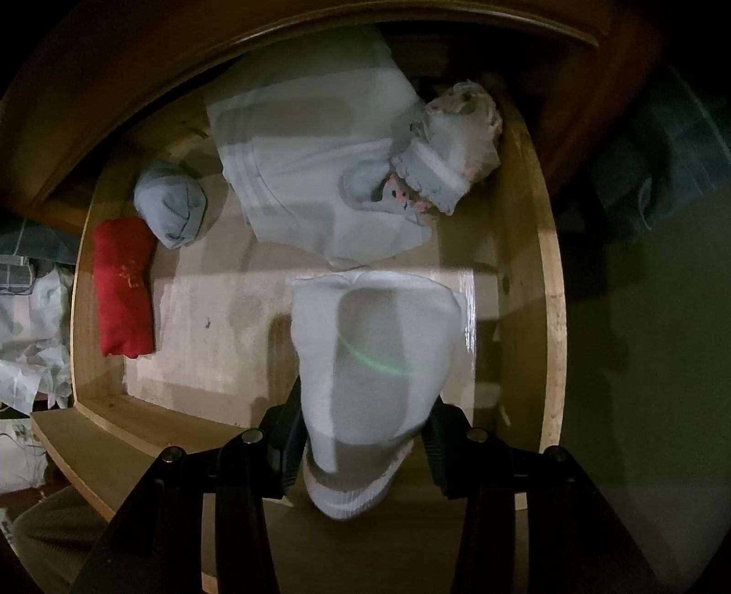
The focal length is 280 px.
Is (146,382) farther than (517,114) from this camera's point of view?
Yes

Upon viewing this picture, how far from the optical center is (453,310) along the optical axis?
0.327ft

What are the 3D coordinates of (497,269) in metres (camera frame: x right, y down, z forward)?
(0.090, -0.028, 0.175)

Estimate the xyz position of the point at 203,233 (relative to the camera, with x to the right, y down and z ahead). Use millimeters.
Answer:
(-143, -68, 213)

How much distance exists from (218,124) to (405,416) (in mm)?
210

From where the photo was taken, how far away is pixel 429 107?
13.1 cm

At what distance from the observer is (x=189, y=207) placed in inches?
7.72

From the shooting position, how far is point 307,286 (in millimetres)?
101

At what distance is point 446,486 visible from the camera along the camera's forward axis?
6.5 cm

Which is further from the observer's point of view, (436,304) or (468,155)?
(468,155)

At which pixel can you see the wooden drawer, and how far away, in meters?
(551, 320), 0.102 meters

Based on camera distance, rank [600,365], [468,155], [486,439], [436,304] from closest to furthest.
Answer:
[486,439], [436,304], [468,155], [600,365]

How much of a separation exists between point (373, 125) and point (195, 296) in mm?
190

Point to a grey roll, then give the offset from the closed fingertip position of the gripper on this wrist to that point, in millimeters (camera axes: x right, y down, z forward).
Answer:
[172, 206], offset (-164, -124, 56)

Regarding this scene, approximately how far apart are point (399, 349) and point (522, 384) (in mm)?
83

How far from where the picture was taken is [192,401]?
0.654ft

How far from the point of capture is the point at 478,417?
0.169 m

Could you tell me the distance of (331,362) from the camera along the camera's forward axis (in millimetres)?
93

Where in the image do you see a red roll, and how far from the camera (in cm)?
[124,286], 17.5 cm

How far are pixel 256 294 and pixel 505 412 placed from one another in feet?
0.623
